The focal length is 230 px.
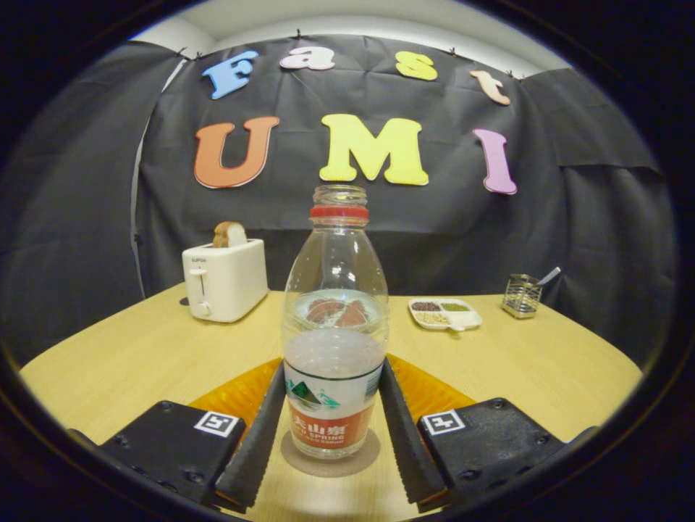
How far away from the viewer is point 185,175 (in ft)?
2.021

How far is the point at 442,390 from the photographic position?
88 millimetres

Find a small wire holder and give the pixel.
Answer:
[523, 294]

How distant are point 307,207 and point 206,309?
0.442 metres

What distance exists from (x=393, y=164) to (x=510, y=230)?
51.4 cm

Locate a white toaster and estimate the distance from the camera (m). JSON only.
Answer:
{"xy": [224, 279], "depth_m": 0.402}

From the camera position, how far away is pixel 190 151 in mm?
610

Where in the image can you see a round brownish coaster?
(360, 460)

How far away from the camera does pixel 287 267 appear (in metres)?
0.703

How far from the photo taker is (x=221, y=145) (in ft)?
2.051

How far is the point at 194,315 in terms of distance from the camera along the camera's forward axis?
0.403 meters

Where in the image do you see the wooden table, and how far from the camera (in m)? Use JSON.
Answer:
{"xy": [150, 362], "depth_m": 0.221}

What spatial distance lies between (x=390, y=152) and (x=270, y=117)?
17.55 inches

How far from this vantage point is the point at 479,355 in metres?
0.316

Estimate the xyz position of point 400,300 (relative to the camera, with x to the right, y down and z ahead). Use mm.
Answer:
(144, 121, 609)

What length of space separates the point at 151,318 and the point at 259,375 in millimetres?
471

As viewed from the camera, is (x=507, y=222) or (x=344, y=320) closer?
(x=344, y=320)

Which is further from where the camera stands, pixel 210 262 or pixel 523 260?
pixel 523 260

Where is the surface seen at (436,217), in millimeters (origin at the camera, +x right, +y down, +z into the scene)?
(289, -158, 701)

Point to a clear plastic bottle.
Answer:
(335, 319)

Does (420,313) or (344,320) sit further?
(420,313)

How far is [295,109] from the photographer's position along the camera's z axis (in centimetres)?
64.2
